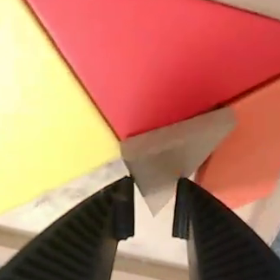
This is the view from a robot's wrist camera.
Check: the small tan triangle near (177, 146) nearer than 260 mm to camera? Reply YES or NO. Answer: YES.
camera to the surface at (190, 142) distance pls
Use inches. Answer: 4.5
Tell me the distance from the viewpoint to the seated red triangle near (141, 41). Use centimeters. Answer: 10.7
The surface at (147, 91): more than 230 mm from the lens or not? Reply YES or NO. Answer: NO.
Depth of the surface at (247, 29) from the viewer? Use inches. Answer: 4.1
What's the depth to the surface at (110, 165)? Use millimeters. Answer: 136
